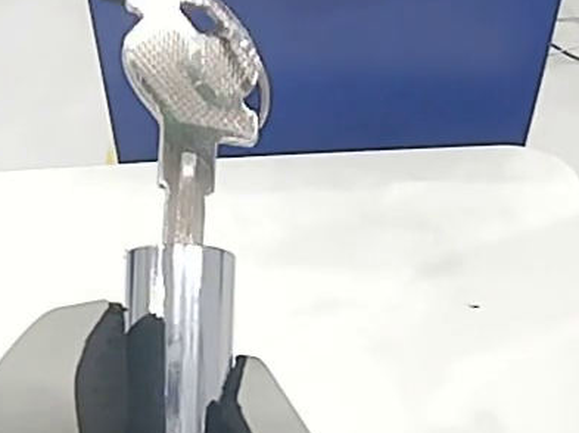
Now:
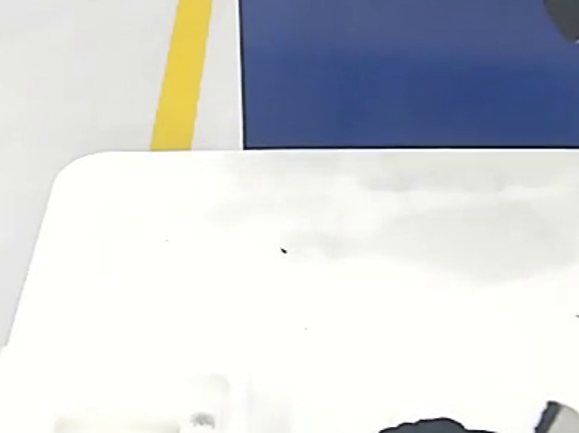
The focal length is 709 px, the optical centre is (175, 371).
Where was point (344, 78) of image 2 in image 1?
hidden
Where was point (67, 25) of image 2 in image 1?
[12, 129]
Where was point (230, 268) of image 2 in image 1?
[62, 276]
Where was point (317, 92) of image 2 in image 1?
hidden
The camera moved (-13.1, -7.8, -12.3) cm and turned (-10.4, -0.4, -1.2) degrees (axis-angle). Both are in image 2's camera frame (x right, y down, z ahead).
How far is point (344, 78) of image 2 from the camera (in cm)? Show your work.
Match in image 1: hidden, so can't triangulate
Estimated depth ≈ 72.7 cm
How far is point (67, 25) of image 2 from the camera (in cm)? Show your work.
Match in image 1: (12, 129)
Lens distortion: small
Corrected for the turn = (12, 129) rotated by (10.4, 0.4, 1.2) degrees = (11, -29)
Shift in x = 11 - 67 = -56 px
Pixels from centre = 11 - 175 = -164 px
Depth = (focal length · move right - pixels from centre · move ahead) / shift = (709 · (-13.1) - (-164) · (-12.3)) / (-56) = (-9287.9 - 2017.2) / (-56) = -11305.1 / (-56) = 201.9 cm
